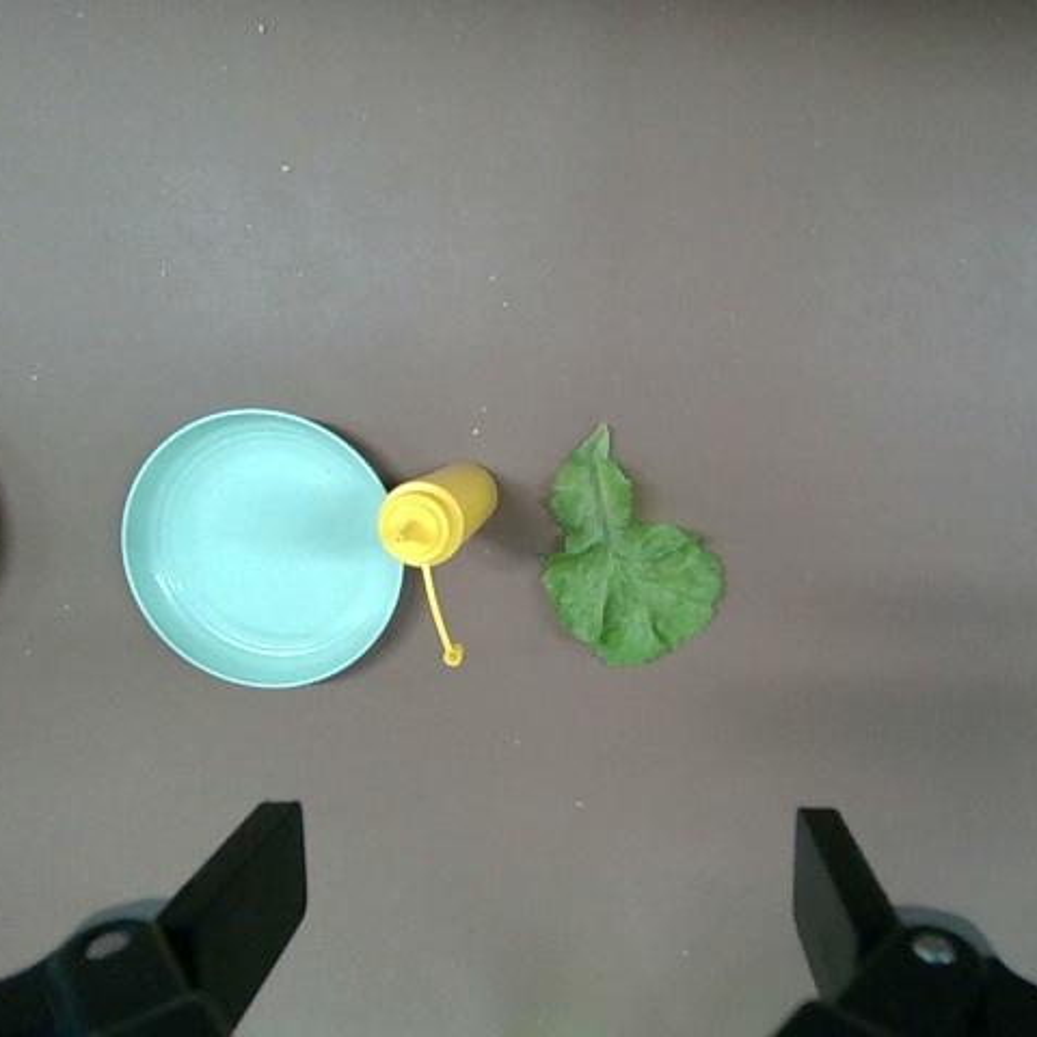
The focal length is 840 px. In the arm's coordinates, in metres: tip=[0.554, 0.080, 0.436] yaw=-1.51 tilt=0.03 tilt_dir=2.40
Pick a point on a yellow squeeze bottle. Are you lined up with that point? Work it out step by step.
Yellow squeeze bottle: at (431, 517)
Going straight down, the gripper lands at: (606, 522)
Offset right in the image ~ -0.090 m
Offset up in the image ~ 0.023 m
Image right, in the arm's axes = (cos(yaw), sin(yaw)) = (cos(-1.51), sin(-1.51)) = (0.061, -0.998)
Image up, in the arm's axes = (-sin(yaw), cos(yaw)) = (0.998, 0.061)
Move = offset right * image right + offset up * image up = -0.090 * (0.061, -0.998) + 0.023 * (0.998, 0.061) = (0.017, 0.091) m
Target = tip + move = (0.554, 0.080) + (0.017, 0.091) = (0.571, 0.171) m
Distance to move = sqrt(0.017**2 + 0.091**2) = 0.093 m
Lined up (within 0.02 m)? 0.093 >= 0.02, so no
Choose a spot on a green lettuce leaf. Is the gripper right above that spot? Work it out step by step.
Green lettuce leaf: at (634, 588)
Going straight down, the gripper lands at: (606, 522)
Offset right in the image ~ 0.019 m
Offset up in the image ~ -0.048 m
Image right, in the arm's axes = (cos(yaw), sin(yaw)) = (cos(-1.51), sin(-1.51)) = (0.061, -0.998)
Image up, in the arm's axes = (-sin(yaw), cos(yaw)) = (0.998, 0.061)
Move = offset right * image right + offset up * image up = 0.019 * (0.061, -0.998) + (-0.048) * (0.998, 0.061) = (-0.047, -0.022) m
Target = tip + move = (0.554, 0.080) + (-0.047, -0.022) = (0.507, 0.058) m
Distance to move = sqrt((-0.047)**2 + (-0.022)**2) = 0.052 m
Lined up (within 0.02 m)? 0.052 >= 0.02, so no
